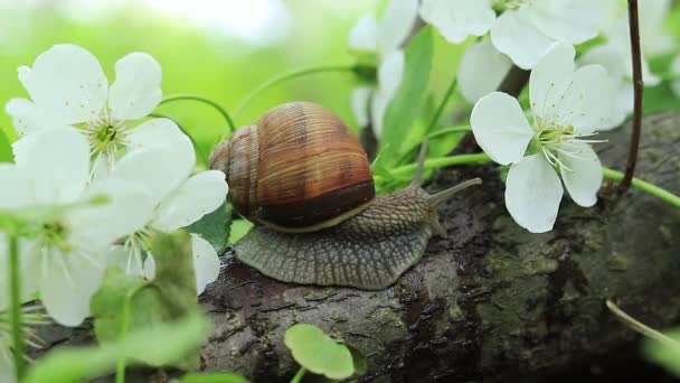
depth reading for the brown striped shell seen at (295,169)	17.4 centimetres
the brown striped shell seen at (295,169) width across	2.8 centimetres
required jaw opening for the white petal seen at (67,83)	1.2 centimetres
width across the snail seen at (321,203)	2.8 centimetres
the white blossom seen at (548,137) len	3.2 centimetres
